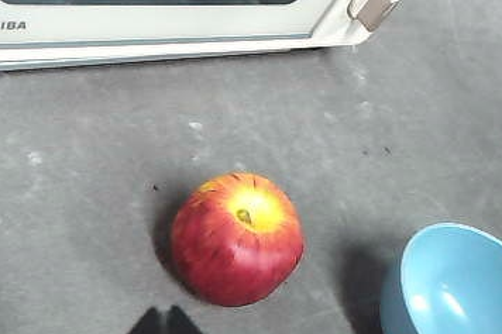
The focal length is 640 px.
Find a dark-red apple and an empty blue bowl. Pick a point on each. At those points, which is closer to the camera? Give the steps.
Dark-red apple: pixel (239, 237), depth ≈ 33.9 cm
Empty blue bowl: pixel (478, 319), depth ≈ 42.6 cm
Comparison: 33.9 < 42.6
Closer to the camera: dark-red apple
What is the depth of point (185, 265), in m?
0.356
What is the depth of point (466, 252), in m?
0.421
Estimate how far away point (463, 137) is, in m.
0.572
